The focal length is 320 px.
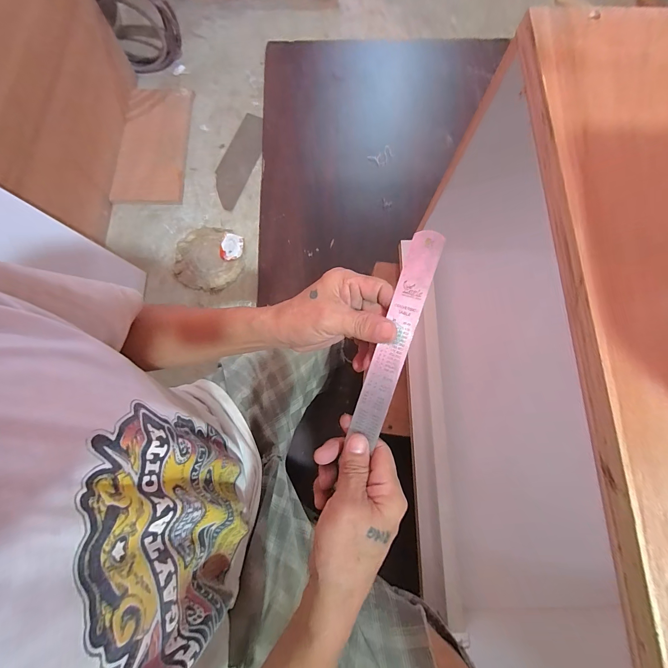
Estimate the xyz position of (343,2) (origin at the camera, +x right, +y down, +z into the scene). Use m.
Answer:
(0.035, -1.207, 1.154)

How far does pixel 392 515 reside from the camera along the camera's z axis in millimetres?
236

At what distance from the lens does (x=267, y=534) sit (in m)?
0.448

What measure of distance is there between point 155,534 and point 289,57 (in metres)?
1.405

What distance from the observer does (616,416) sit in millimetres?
192

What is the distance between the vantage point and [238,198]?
3.156ft

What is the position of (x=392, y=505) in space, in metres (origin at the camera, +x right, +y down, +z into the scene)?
(0.044, 0.129, 0.238)

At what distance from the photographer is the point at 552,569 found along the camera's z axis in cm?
50.6

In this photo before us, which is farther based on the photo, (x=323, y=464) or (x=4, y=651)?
(x=323, y=464)

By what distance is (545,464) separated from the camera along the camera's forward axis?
601 millimetres

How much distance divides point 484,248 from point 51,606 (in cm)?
76.7

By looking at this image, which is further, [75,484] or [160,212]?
[160,212]

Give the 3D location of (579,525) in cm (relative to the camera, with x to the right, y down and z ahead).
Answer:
(40.8, 31.8, 52.6)

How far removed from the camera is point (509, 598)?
0.499m

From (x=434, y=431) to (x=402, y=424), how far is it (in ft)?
0.508

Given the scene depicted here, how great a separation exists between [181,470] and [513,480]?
598 mm

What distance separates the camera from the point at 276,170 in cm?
99.5

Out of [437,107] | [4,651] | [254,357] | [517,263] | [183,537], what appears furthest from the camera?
[437,107]

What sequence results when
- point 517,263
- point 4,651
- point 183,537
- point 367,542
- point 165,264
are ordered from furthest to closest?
point 165,264 → point 517,263 → point 183,537 → point 367,542 → point 4,651

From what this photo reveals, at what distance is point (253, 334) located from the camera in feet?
1.060

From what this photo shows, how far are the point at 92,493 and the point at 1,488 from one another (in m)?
0.045

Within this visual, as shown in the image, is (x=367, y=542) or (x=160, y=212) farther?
(x=160, y=212)

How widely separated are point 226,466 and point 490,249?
65.1 cm
